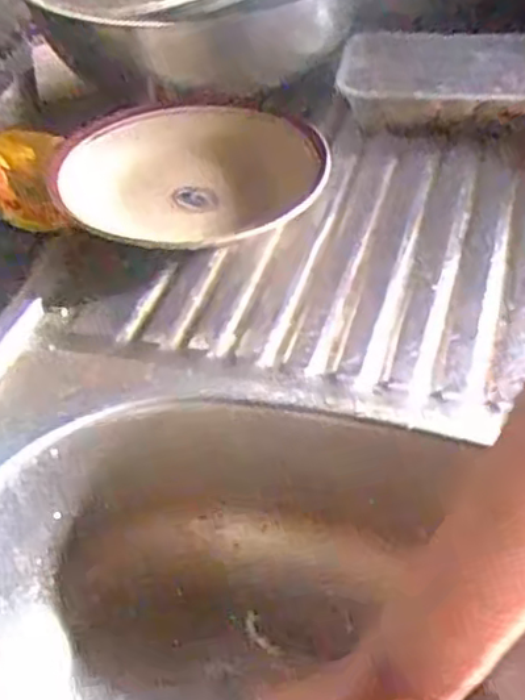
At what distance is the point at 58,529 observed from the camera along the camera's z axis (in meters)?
0.52

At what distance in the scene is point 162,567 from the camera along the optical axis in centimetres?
55.3

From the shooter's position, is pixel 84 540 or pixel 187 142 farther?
pixel 187 142

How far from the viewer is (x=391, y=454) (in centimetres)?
51.0

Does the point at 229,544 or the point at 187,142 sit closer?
the point at 229,544

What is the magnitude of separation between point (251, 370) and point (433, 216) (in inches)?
8.31

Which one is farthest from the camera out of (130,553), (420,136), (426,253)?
(420,136)

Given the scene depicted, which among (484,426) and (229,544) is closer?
(484,426)

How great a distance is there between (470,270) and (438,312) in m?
0.05

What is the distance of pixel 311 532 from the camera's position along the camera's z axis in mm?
549

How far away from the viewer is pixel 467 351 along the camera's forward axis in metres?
0.53

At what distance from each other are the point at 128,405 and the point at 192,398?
0.128ft

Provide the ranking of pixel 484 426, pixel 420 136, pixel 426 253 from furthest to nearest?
pixel 420 136, pixel 426 253, pixel 484 426

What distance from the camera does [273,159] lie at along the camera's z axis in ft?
2.56

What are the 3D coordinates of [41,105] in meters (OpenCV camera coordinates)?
(-0.215, -0.236, 0.854)

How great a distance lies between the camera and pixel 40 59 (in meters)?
0.88

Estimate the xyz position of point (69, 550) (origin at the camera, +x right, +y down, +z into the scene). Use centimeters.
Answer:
(-12.1, 12.6, 52.7)

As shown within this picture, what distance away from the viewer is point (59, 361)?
54.3 cm

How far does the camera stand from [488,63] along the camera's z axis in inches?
29.43

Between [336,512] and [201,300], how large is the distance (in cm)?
16.5

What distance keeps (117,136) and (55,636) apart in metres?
0.38

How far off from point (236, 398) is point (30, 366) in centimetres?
13.3

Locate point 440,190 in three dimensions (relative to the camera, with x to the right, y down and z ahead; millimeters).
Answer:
(135, -120, 672)
